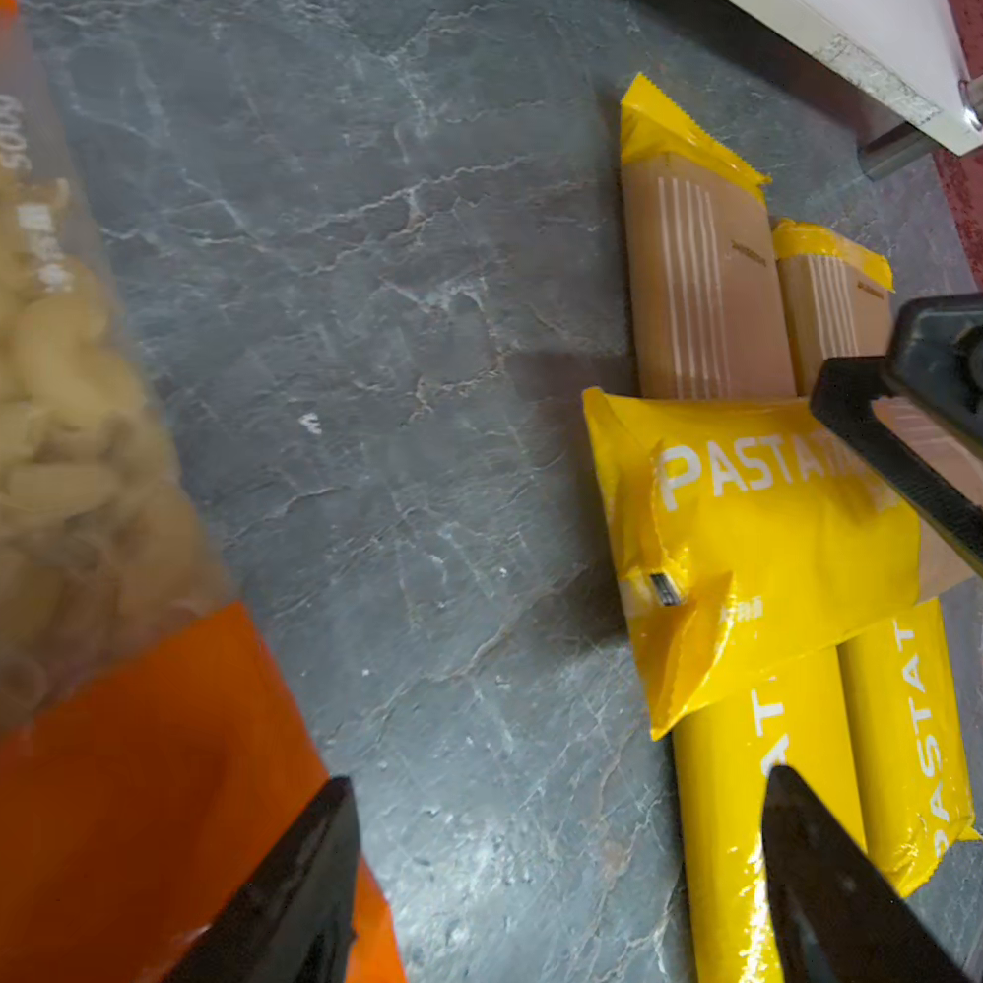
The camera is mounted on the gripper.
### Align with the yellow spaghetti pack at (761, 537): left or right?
That's right.

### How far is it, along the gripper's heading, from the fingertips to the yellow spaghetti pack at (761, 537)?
About 0.092m.

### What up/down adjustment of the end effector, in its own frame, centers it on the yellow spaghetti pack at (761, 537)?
Move the gripper 0.022m down.

